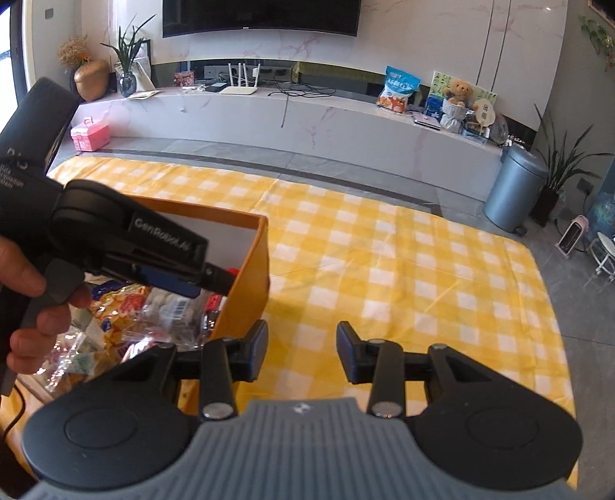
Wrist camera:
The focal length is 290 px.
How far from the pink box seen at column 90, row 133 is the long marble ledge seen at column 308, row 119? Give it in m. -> 1.485 m
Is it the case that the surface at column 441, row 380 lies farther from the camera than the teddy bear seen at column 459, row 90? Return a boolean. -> False
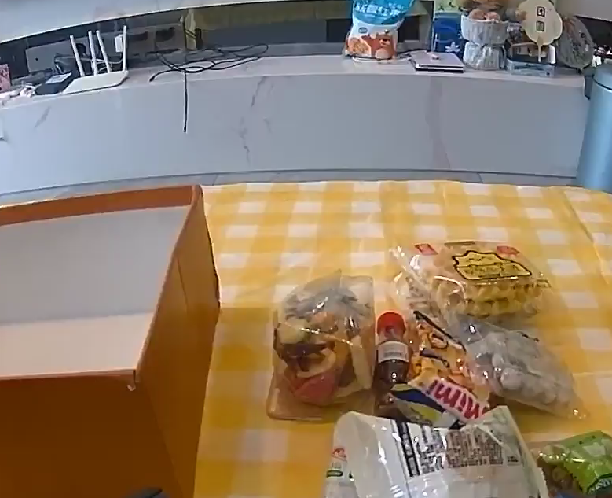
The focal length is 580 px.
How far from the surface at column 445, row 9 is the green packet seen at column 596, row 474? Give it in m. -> 1.674 m
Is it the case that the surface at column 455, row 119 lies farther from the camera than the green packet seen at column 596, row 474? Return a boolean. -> True
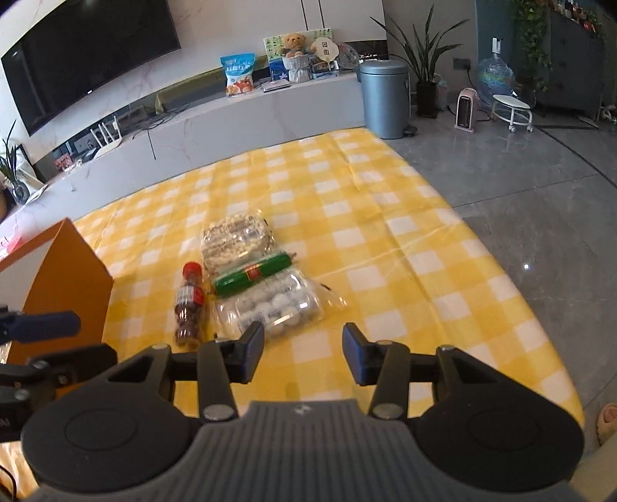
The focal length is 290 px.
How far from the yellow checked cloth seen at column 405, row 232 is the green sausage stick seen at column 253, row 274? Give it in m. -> 0.168 m
